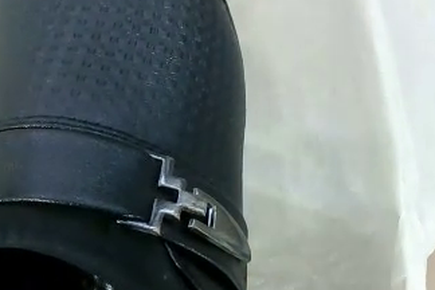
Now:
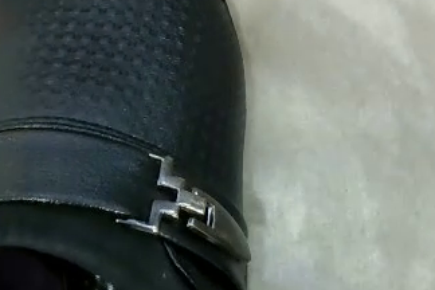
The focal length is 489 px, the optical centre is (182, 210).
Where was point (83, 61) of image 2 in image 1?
moved
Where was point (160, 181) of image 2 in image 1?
moved
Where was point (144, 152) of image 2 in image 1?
moved
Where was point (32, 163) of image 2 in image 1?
moved
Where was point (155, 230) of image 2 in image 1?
moved
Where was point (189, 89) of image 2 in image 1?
moved
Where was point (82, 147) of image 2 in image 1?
moved
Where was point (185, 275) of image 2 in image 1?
on the gripper
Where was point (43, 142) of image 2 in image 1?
moved
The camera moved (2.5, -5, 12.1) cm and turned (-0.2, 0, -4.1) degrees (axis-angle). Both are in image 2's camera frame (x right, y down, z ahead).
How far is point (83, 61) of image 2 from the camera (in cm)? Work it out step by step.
Same point in image 1: it moved, so can't triangulate
Depth ≈ 12.6 cm
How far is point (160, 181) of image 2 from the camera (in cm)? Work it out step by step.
Same point in image 1: it moved, so can't triangulate
Depth ≈ 12.3 cm
